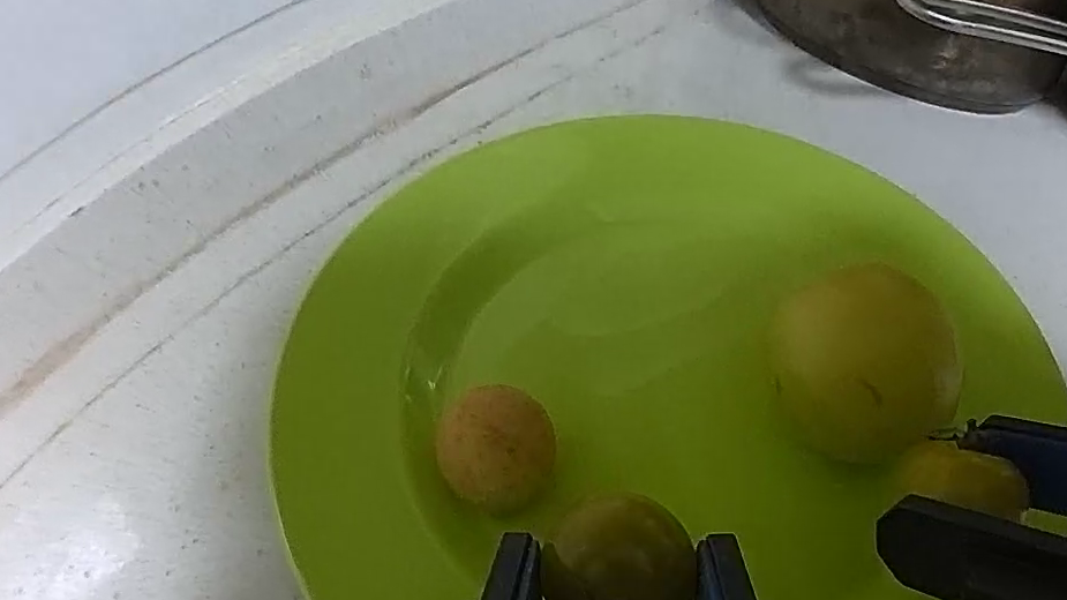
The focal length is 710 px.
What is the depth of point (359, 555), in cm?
14.5
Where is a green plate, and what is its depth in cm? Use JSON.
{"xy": [609, 264], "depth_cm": 22.0}
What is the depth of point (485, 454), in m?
0.152
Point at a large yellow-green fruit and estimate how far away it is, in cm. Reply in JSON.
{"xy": [865, 347], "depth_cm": 15.2}
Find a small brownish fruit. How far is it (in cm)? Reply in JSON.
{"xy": [494, 442], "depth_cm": 15.3}
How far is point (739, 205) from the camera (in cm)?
23.4
